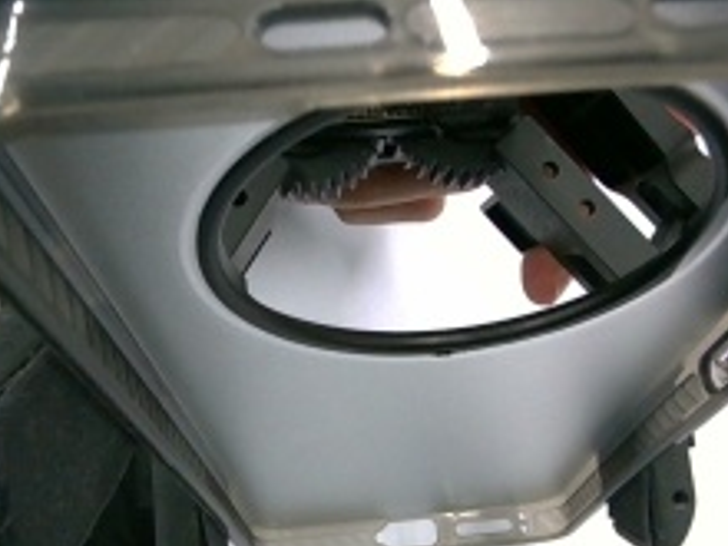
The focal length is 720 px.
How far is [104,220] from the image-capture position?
2.22 inches

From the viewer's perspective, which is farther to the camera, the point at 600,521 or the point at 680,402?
the point at 600,521

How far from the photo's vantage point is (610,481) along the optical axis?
0.12 metres

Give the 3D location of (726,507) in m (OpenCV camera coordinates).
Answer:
(0.111, 0.072, 0.221)

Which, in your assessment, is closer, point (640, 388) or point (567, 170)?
point (640, 388)

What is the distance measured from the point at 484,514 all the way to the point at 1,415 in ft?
0.36

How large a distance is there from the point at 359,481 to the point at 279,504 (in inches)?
0.77

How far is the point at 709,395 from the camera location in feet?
0.29

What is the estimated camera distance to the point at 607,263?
0.404 feet

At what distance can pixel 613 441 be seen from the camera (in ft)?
0.37

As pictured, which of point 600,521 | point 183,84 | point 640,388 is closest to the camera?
point 183,84

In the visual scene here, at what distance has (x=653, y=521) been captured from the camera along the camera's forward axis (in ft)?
0.39

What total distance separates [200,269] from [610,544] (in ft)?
0.64

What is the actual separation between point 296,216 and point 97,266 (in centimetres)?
26.6

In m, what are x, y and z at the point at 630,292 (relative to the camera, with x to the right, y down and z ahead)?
(0.027, 0.002, 0.073)

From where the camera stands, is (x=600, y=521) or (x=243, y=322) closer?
(x=243, y=322)

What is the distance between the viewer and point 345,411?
0.303 ft

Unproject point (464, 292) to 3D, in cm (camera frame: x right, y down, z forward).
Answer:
(4.1, 0.8, 28.8)

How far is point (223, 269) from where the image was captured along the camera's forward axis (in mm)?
65

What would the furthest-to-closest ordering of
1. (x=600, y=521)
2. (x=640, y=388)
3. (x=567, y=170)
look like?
(x=600, y=521), (x=567, y=170), (x=640, y=388)

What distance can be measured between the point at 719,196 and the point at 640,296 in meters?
0.02

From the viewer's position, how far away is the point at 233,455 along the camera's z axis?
0.335ft
